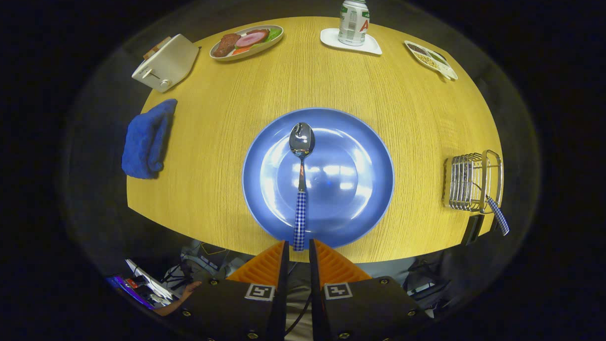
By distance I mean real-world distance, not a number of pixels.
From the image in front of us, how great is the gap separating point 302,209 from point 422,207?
197 millimetres

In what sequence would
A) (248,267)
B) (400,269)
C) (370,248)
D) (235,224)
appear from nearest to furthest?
(248,267) < (370,248) < (235,224) < (400,269)

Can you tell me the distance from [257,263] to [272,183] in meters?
0.14

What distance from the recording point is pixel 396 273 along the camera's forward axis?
851 mm

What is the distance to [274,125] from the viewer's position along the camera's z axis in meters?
0.21

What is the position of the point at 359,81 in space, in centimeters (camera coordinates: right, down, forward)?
(10.1, -18.6, 24.1)

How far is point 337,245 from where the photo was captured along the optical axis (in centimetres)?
18.5

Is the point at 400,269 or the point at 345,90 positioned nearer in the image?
the point at 345,90

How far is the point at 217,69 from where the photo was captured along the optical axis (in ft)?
0.91

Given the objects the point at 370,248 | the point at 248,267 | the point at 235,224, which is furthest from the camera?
the point at 235,224

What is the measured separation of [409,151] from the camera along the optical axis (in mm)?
220

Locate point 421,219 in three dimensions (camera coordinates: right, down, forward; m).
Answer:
(0.199, 0.090, 0.206)

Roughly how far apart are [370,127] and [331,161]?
2.99 inches

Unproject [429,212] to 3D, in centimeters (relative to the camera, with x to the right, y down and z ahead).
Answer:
(21.5, 7.6, 20.5)

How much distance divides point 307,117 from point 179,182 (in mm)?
277

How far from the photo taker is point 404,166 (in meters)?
0.22

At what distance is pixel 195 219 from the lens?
0.803 ft

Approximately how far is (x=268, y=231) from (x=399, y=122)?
0.28 meters

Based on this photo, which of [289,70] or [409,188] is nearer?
[409,188]

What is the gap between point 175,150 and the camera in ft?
0.87

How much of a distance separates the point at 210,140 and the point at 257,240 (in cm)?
21.5

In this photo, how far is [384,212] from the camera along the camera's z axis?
18.5 cm
